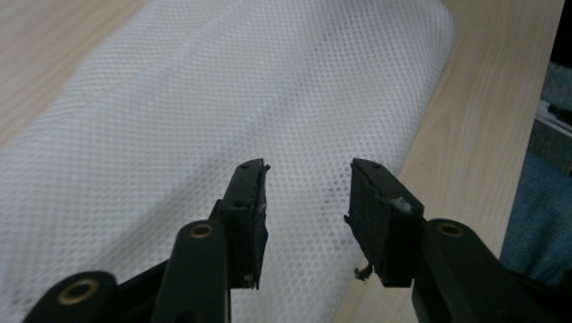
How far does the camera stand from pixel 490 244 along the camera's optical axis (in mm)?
176

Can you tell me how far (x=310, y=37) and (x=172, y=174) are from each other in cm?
14.1

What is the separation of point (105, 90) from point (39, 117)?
3.9 centimetres

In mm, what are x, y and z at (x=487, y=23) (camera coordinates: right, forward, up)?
(178, 254, 121)

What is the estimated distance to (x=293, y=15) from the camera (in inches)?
8.91

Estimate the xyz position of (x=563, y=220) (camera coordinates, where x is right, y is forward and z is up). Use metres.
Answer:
(0.233, 0.243, -0.050)

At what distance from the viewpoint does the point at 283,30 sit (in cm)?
22.0

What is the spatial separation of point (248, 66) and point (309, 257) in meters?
0.13

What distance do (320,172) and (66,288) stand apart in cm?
13.9

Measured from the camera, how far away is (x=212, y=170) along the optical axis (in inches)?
6.82

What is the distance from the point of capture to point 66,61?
18.8 centimetres

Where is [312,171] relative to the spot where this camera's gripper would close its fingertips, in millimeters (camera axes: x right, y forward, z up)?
(6, 65, 0)

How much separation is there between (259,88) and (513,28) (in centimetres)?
23.5

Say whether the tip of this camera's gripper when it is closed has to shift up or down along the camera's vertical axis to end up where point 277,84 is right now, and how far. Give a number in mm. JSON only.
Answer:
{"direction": "up", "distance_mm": 60}

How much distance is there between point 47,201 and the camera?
153 mm

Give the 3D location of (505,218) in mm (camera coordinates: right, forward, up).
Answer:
(141, 185, -37)

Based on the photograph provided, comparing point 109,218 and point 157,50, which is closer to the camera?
point 109,218

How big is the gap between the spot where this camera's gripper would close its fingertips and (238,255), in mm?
47

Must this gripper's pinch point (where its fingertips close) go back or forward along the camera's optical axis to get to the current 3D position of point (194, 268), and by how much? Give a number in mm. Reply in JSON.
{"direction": "back", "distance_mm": 55}

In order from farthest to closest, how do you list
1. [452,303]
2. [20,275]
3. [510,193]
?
[510,193], [20,275], [452,303]

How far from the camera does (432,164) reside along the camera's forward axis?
0.632 feet

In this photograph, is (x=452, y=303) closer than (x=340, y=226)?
Yes

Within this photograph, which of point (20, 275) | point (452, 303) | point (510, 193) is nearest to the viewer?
point (452, 303)

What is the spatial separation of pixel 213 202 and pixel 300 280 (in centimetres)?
6.3

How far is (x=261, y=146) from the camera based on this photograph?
182 millimetres

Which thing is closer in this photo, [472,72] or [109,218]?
[109,218]

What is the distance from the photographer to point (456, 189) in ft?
0.61
